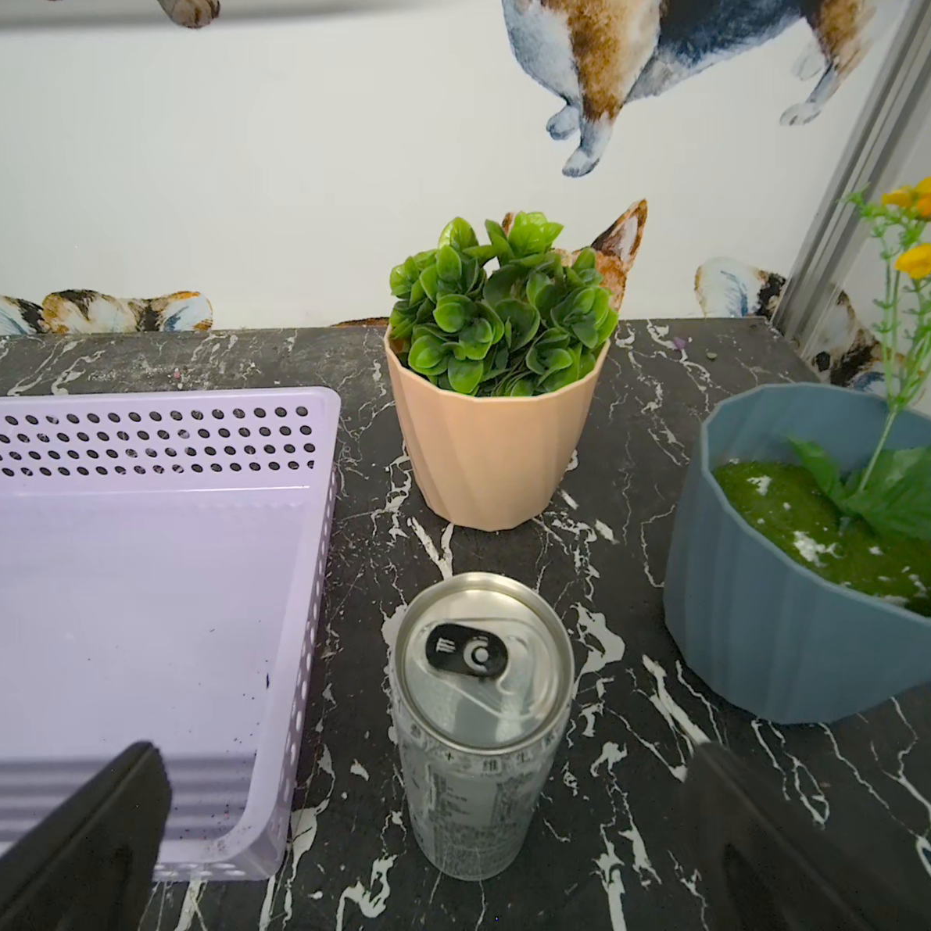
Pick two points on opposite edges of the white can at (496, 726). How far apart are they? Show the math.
Real size ~ 4.9 cm
Edge pixels: (395, 726), (566, 726)
Size in the image = 566 - 395 = 171 px
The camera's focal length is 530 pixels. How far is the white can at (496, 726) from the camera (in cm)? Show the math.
Depth = focal length * real size / size in the image = 530 * 4.9 / 171 = 15.2 cm
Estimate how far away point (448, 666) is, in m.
0.16
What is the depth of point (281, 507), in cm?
39.8
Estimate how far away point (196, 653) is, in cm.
32.0
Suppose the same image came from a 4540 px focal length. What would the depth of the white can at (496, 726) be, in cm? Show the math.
Depth = focal length * real size / size in the image = 4540 * 4.9 / 171 = 130.1 cm
